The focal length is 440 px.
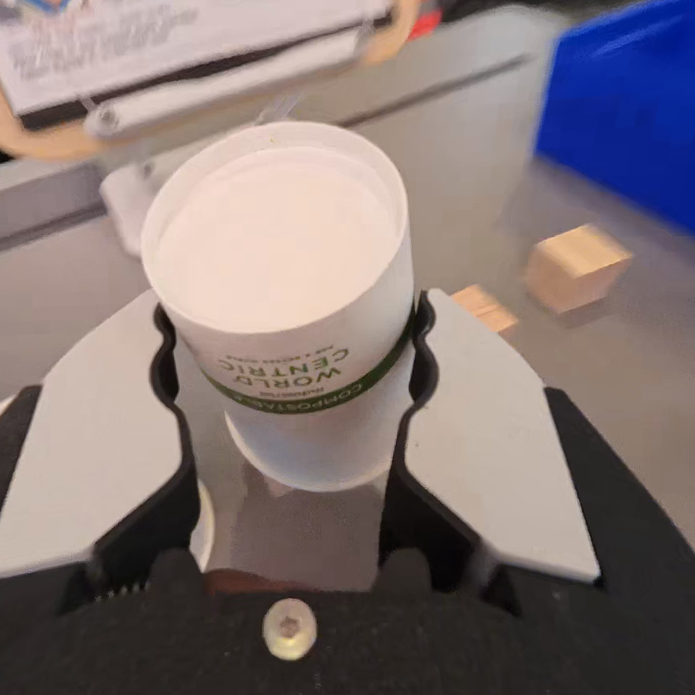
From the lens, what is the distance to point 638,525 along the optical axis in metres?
0.07

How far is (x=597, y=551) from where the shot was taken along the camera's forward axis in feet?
0.22

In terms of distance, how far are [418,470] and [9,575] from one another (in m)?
0.06

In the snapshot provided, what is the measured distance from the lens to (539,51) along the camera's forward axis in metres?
0.62

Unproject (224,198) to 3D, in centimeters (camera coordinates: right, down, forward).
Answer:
(-3.1, -3.7, 10.3)

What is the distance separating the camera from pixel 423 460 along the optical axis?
0.250 feet

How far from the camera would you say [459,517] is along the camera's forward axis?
6.8cm

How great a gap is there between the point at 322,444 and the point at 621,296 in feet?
0.99

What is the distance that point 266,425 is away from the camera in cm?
12.7

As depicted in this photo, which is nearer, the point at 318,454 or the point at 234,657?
the point at 234,657

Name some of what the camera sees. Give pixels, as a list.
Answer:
- green band (308, 404)

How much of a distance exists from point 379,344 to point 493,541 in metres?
0.05

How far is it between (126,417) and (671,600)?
0.08 meters

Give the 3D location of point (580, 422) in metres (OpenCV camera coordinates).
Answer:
(0.041, 0.013, 0.087)

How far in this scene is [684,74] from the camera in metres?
0.49

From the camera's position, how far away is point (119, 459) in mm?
70
